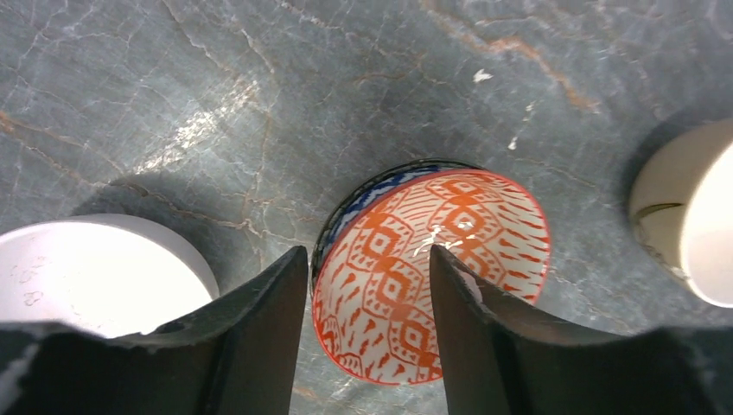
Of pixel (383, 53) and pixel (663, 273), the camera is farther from pixel (663, 273).
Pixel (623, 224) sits 27.0 cm from the camera.
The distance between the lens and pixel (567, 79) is 23.0 cm.
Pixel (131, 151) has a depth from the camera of 19.5 cm.
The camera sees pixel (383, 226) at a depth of 20.2 cm.
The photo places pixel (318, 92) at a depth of 20.5 cm.
